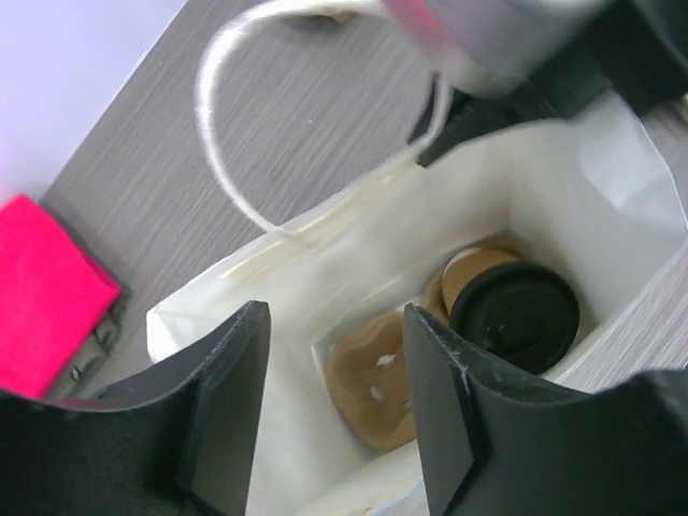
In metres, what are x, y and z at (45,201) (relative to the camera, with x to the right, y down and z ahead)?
(-0.403, -0.079, 0.561)

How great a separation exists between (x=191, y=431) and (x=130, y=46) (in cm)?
61.6

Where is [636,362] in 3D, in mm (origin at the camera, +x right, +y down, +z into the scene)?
(257, 90, 368)

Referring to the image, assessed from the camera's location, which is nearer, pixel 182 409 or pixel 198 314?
pixel 182 409

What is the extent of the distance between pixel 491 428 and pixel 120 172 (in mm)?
585

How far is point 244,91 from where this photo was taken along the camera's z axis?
1.694 ft

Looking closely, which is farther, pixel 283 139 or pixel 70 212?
pixel 70 212

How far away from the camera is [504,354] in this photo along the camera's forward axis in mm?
288

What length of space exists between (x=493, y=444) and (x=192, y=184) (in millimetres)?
508

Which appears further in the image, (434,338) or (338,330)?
(338,330)

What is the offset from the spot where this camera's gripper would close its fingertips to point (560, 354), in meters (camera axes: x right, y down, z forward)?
(0.150, 0.046, 0.136)

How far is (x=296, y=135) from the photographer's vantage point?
0.488 metres

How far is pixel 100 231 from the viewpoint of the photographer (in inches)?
20.91

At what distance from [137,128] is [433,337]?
0.562m

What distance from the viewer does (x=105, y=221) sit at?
1.743 ft

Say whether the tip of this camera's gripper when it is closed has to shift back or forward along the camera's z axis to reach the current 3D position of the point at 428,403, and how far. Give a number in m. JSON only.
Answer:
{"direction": "back", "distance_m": 0.044}

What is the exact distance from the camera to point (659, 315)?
370 millimetres

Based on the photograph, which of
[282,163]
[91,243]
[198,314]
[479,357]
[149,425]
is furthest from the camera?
[91,243]

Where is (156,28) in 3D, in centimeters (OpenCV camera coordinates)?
(-25.1, -30.8, 55.5)

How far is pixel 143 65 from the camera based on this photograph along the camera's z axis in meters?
0.562

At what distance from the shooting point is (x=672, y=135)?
39.3 centimetres

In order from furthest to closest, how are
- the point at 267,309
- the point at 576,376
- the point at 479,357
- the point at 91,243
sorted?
1. the point at 91,243
2. the point at 576,376
3. the point at 267,309
4. the point at 479,357

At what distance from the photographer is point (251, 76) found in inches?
20.39

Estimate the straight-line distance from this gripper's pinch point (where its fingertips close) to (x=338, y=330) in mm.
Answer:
256

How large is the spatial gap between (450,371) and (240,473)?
2.38 inches

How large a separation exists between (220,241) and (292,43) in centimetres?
25.7

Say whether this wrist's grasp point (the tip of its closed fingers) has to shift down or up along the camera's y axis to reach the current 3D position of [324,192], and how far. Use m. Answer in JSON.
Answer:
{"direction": "up", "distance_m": 0.093}
